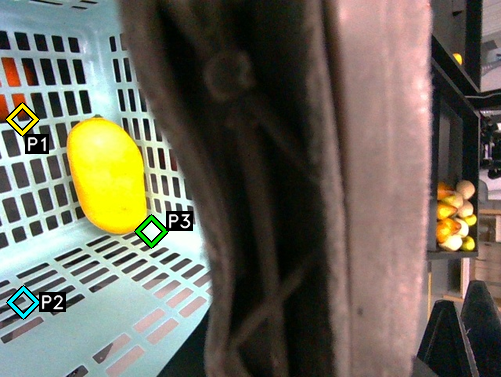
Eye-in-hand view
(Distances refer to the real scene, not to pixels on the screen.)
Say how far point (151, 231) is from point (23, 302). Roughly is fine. 0.12 meters
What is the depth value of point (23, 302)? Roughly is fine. 0.22 meters
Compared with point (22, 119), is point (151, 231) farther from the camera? yep
